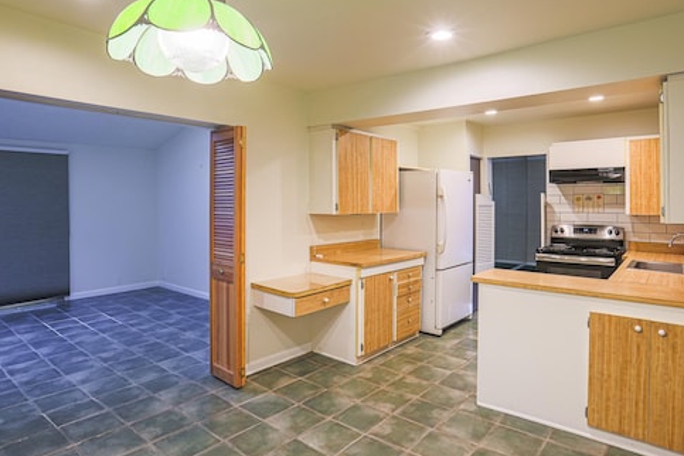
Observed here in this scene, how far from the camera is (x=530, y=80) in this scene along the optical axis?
110 inches

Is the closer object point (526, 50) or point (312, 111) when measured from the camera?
point (526, 50)

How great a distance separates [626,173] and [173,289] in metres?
6.72

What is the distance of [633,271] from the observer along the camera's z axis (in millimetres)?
3503

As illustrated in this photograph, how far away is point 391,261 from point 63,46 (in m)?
3.10

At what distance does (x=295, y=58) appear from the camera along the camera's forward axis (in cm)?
319

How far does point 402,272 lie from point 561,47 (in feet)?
8.32

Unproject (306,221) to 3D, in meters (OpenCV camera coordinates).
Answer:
(-0.35, -0.07, 4.31)

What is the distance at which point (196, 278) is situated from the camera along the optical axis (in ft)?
22.5

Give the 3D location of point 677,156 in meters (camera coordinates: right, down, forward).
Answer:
(1.94, -0.41, 2.36)

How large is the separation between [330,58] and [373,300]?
2.22 metres

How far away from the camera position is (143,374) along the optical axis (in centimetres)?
393

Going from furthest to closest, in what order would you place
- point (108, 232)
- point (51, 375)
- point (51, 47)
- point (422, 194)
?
point (108, 232), point (422, 194), point (51, 375), point (51, 47)

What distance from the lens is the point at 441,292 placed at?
4738 mm

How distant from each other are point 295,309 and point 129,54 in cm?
242

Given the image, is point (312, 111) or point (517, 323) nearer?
point (517, 323)

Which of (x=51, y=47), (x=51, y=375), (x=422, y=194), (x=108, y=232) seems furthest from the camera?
(x=108, y=232)

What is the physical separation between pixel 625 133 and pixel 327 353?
14.1 feet

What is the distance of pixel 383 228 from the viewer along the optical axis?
5.16 metres

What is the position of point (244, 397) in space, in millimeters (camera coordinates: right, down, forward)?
(-747, 1301, 3446)

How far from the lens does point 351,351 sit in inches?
159

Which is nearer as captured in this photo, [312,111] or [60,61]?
[60,61]

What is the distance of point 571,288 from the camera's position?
106 inches
